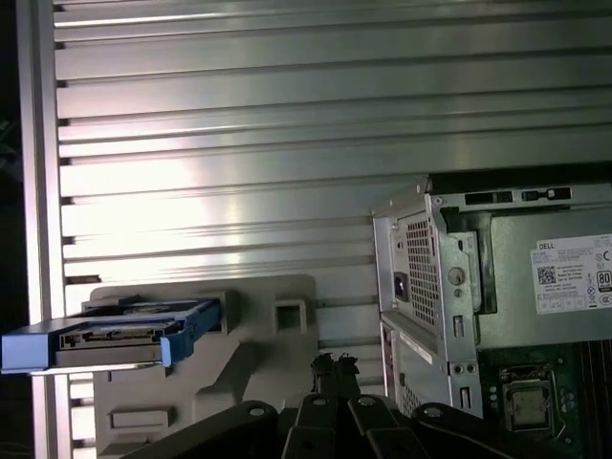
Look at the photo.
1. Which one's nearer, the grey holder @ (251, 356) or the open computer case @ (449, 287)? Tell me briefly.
The open computer case, by the look of it.
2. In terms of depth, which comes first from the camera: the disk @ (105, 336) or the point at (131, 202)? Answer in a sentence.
The nearer one is the disk @ (105, 336).
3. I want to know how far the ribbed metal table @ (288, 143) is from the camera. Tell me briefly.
38 centimeters from the camera.
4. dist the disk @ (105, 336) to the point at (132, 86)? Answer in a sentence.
I get 27 centimeters.
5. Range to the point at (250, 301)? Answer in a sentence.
That's 37 centimeters.
